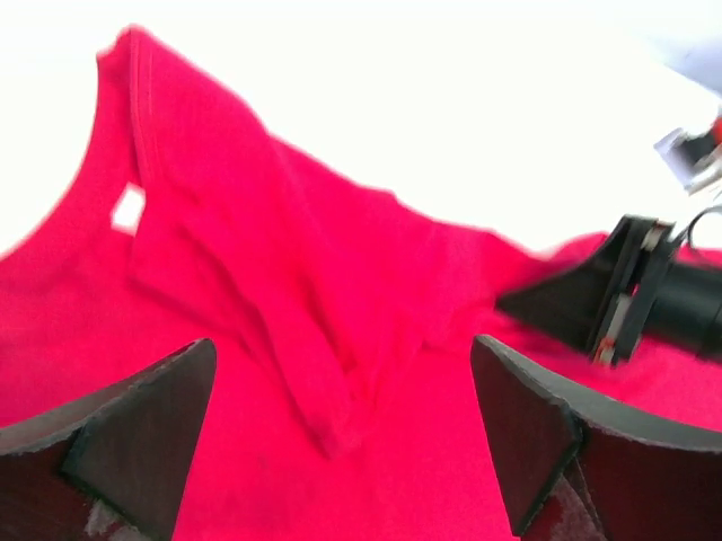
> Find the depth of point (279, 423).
That's 27.9 cm.
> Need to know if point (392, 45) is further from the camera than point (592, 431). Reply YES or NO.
YES
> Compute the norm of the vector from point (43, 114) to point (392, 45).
Estimated: 27.2 cm.
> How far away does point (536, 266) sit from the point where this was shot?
I'd estimate 37.4 cm.
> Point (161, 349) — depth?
That's 26.5 cm.
